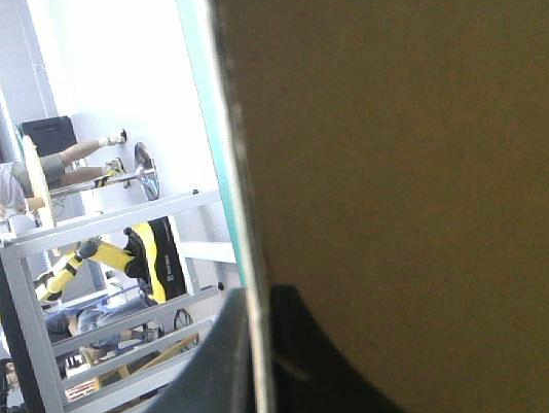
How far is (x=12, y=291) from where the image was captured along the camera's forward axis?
1.554m

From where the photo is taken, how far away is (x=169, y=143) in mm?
3299

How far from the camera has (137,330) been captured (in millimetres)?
3389

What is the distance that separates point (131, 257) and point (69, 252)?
446 millimetres

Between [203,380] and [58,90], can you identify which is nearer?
[203,380]

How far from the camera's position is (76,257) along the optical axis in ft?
11.401

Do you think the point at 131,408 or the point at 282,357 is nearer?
the point at 282,357

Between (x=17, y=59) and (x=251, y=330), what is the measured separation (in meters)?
5.735

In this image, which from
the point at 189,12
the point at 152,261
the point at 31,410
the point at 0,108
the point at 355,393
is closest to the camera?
the point at 355,393

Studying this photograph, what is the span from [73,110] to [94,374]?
3140 mm

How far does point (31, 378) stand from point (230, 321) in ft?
5.730

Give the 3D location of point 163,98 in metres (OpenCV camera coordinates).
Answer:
(-0.699, -0.684, 3.179)

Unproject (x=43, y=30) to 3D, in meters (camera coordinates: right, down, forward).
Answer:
(-2.318, -1.770, 5.033)

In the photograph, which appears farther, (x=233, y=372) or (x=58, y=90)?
(x=58, y=90)

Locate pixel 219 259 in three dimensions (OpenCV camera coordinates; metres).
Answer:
(-0.298, 0.284, 2.746)

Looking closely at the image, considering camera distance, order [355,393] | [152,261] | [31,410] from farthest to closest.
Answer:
[152,261]
[31,410]
[355,393]

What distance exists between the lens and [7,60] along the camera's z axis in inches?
195.50

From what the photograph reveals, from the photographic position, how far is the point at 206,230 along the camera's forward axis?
3.009 meters

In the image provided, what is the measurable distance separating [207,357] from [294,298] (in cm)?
2.9

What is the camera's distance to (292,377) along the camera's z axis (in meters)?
0.080

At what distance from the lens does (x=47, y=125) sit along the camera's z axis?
511.9 cm

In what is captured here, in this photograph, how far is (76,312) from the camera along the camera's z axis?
3.709 meters

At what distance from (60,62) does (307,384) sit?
5.619 meters
